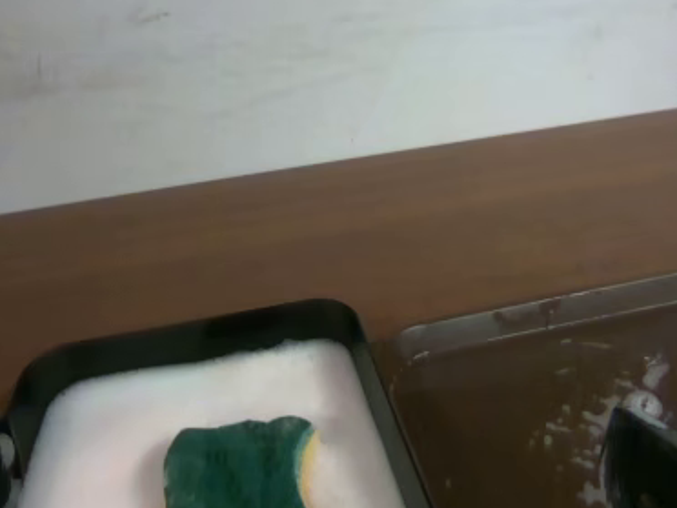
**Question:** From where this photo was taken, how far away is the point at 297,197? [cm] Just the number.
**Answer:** 57.1

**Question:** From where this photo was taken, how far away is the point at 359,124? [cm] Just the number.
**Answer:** 62.3

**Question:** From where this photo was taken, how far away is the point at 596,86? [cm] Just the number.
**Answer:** 65.6

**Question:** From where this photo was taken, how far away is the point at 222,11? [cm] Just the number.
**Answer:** 53.9

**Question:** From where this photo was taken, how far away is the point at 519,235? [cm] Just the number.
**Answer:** 47.9

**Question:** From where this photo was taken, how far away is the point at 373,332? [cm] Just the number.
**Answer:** 38.9

